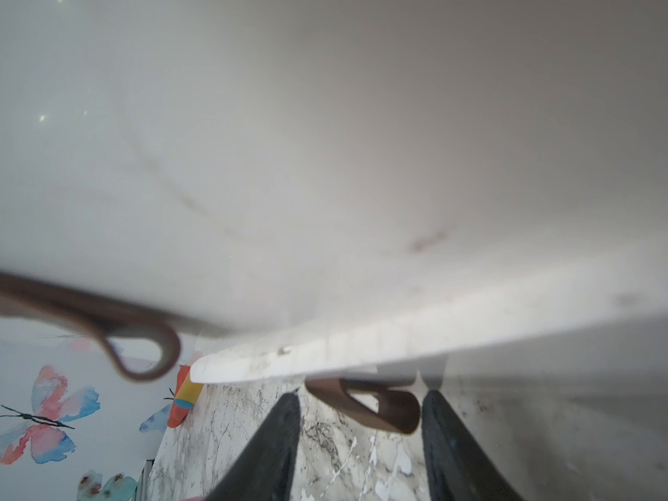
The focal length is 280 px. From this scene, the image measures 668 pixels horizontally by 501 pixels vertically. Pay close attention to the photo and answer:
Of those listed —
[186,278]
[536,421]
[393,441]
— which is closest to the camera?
[186,278]

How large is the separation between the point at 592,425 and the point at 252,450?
0.094 meters

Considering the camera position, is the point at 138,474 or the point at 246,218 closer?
the point at 246,218

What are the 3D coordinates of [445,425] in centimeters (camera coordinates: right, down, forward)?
(3.0, 4.4, 7.4)

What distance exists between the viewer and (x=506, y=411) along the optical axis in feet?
0.314

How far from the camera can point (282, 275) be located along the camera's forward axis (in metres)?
0.058

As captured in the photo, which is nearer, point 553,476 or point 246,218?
point 246,218

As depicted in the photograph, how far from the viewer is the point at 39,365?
1.672 ft

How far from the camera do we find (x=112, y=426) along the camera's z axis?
553 millimetres

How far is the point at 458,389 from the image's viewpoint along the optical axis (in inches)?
4.42

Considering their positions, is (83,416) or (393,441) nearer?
(393,441)

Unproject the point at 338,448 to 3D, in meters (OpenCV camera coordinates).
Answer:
(0.003, 0.104, 0.159)

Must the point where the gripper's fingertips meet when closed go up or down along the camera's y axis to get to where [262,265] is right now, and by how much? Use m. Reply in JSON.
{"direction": "up", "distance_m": 0.047}

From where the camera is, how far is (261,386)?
266 millimetres

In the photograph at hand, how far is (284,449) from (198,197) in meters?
0.064

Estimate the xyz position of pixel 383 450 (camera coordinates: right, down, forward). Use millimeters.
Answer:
(24, 89, 133)

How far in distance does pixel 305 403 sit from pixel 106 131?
0.642 feet

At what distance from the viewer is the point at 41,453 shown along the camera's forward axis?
0.507 m

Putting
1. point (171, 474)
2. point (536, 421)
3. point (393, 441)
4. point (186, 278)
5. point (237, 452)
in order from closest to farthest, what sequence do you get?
point (186, 278), point (536, 421), point (393, 441), point (237, 452), point (171, 474)

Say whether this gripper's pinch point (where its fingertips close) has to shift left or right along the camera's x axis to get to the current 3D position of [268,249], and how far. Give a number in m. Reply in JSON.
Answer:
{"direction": "left", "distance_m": 0.019}

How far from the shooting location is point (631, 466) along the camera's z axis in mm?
68

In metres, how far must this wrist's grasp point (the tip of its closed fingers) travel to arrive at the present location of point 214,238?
0.073

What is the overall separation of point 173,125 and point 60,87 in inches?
0.63

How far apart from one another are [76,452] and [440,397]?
71.7 centimetres

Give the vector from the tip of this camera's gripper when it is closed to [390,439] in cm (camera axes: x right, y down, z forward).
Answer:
(2.0, 3.4, 3.7)

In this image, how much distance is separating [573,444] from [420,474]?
0.198ft

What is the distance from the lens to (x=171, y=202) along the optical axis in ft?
0.159
